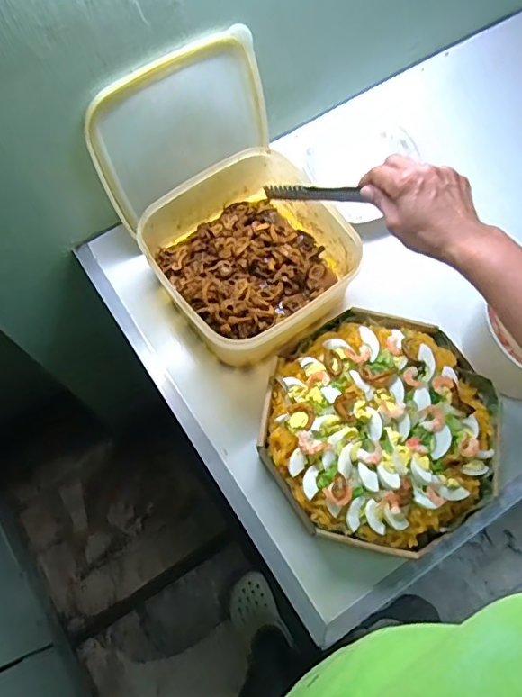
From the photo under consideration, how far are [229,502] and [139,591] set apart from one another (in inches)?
29.88

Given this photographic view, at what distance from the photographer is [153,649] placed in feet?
3.820

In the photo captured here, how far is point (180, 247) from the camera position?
670 millimetres

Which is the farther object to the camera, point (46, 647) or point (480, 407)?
point (46, 647)

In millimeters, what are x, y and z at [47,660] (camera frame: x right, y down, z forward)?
(-428, 624, 1050)

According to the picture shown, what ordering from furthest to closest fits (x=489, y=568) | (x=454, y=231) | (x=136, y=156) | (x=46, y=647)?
(x=489, y=568), (x=46, y=647), (x=136, y=156), (x=454, y=231)

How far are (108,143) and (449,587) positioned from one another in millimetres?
1168

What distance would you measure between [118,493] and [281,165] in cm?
92.3

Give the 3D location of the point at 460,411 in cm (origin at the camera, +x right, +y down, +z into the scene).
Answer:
(21.7, 6.8, 57.2)

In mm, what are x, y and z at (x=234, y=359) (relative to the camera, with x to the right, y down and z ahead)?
(-32, 13, 623)

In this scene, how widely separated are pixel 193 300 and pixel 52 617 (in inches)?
35.30

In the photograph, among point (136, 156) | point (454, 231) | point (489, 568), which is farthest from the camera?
point (489, 568)

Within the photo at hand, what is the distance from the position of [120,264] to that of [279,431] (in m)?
0.308

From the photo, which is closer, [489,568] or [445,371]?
[445,371]

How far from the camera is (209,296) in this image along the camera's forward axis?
617 millimetres

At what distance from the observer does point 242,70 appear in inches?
23.40

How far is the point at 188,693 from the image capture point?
3.745 feet

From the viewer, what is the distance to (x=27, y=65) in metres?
0.462

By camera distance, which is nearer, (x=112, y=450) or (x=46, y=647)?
(x=46, y=647)

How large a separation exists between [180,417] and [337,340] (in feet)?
0.666

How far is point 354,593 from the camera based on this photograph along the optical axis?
0.560m

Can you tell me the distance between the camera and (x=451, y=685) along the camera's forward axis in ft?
0.755

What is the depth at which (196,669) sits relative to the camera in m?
1.155
